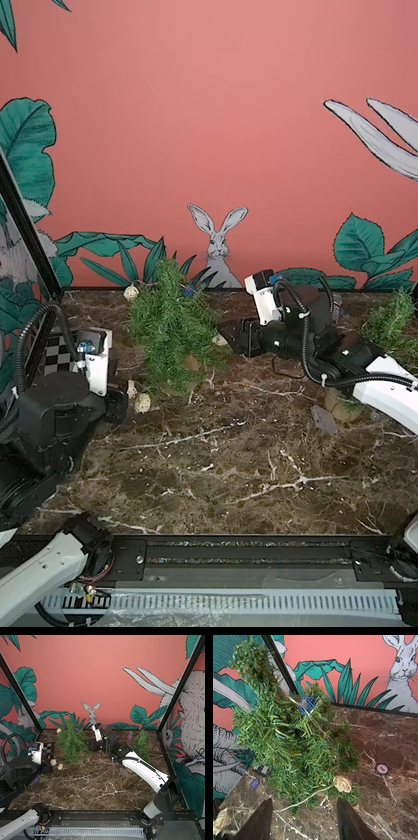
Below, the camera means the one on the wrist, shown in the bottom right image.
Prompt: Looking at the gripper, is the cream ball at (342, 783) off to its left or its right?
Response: right

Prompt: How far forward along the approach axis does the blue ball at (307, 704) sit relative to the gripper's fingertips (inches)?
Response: 4.6 inches

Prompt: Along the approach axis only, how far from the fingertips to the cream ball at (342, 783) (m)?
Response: 0.078 meters

